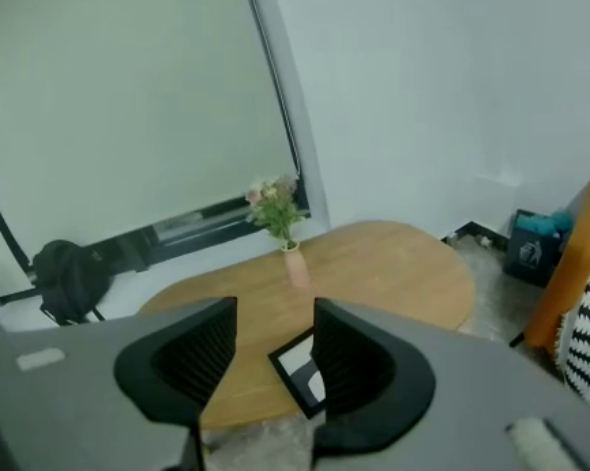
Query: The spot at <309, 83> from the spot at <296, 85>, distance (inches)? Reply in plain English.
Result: The real-world distance between the spot at <309, 83> and the spot at <296, 85> is approximately 2 inches.
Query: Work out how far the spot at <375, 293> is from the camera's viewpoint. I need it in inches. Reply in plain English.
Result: The spot at <375, 293> lies at roughly 20 inches from the camera.
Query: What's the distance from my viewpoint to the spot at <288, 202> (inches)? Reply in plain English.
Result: In camera coordinates, the spot at <288, 202> has a depth of 19 inches.
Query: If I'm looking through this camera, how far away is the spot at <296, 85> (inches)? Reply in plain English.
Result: The spot at <296, 85> has a depth from the camera of 21 inches.
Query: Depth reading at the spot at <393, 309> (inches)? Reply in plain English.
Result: The range from the camera to the spot at <393, 309> is 18 inches.
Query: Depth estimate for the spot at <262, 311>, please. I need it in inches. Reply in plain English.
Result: The spot at <262, 311> appears at a camera distance of 22 inches.
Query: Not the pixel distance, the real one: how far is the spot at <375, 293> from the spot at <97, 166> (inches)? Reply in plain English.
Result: As the crow flies, the spot at <375, 293> to the spot at <97, 166> is 43 inches.
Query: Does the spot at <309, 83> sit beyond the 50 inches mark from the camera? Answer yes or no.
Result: No.
